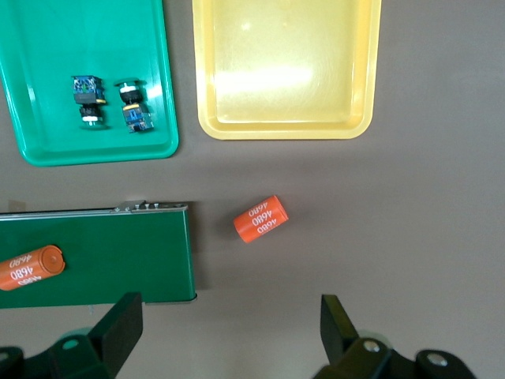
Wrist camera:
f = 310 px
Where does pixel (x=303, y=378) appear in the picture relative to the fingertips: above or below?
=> Pixel (x=303, y=378) appears below the fingertips in the picture.
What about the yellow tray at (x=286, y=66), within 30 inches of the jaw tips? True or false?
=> True.
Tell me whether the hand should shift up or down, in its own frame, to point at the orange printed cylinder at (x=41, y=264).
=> Go down.
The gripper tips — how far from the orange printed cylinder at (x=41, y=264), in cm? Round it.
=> It's 42 centimetres.
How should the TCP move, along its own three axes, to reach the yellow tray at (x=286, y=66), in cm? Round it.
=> It's 6 centimetres to the right, 21 centimetres up and 33 centimetres forward.
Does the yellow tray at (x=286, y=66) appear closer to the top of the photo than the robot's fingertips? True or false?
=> True.
